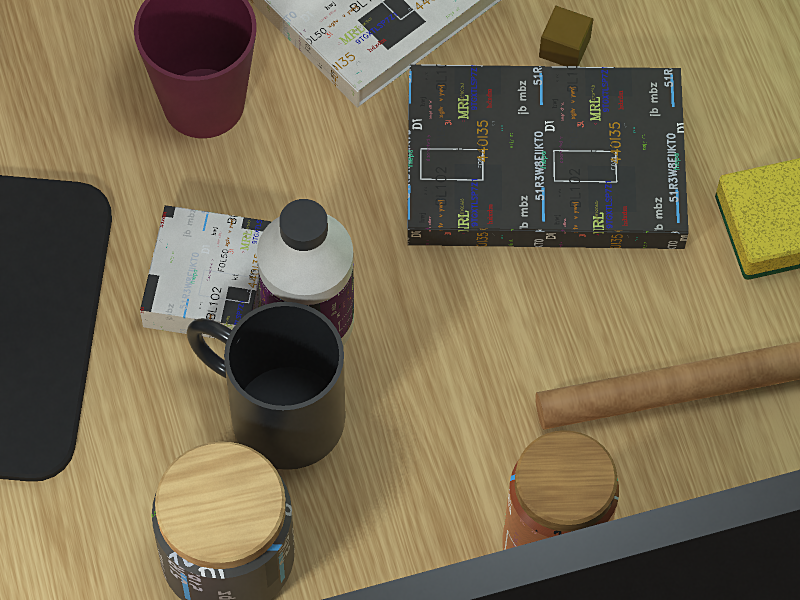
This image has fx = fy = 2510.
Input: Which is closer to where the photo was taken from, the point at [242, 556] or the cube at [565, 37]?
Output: point at [242, 556]
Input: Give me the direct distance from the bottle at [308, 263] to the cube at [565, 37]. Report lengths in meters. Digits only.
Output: 0.30
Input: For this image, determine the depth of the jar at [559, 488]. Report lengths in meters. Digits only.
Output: 1.50
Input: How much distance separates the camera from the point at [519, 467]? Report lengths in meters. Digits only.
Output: 1.51
